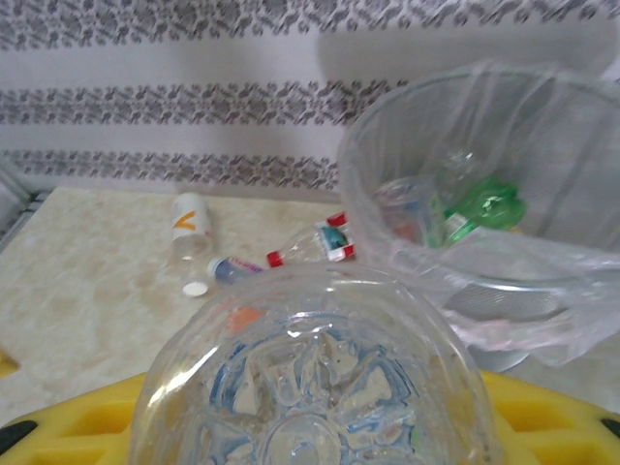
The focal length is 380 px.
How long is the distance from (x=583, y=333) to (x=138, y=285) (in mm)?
620

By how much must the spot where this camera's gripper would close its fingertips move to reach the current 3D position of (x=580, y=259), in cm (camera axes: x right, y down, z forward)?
(16.7, -2.1, 14.0)

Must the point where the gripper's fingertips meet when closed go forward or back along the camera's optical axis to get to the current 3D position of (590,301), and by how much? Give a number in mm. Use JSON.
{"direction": "forward", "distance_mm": 148}

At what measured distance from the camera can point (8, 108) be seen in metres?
0.682

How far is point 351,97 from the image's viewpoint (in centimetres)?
51.7

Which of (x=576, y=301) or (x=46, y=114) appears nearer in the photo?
(x=576, y=301)

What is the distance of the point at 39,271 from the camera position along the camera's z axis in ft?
2.313

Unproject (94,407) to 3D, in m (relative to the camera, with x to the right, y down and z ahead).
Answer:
(-0.040, 0.032, 0.070)

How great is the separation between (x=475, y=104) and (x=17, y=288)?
2.630 feet

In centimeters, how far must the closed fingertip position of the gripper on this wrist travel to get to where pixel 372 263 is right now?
21.8

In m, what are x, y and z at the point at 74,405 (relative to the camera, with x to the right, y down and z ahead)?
(-0.043, 0.031, 0.069)

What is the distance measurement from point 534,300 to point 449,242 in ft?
0.351

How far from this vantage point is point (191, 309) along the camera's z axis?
0.602 metres

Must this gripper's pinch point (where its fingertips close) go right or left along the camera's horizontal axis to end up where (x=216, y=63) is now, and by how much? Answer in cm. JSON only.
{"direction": "left", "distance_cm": 13.0}

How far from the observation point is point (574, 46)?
40.4cm

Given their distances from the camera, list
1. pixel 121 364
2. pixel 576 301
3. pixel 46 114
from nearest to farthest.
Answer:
pixel 576 301 → pixel 121 364 → pixel 46 114

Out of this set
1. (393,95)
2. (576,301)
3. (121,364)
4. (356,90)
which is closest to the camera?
(576,301)

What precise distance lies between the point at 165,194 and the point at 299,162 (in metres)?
0.318

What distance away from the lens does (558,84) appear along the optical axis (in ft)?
1.201

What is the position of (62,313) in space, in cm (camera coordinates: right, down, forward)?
(-41.9, 13.0, 63.7)

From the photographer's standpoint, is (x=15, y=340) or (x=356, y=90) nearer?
(x=356, y=90)

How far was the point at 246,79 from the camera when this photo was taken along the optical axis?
1.746ft

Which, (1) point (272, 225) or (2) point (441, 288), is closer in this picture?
(2) point (441, 288)

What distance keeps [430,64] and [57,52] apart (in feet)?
1.766

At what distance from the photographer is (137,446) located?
0.194 ft

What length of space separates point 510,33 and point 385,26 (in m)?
0.135

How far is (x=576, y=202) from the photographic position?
0.394 meters
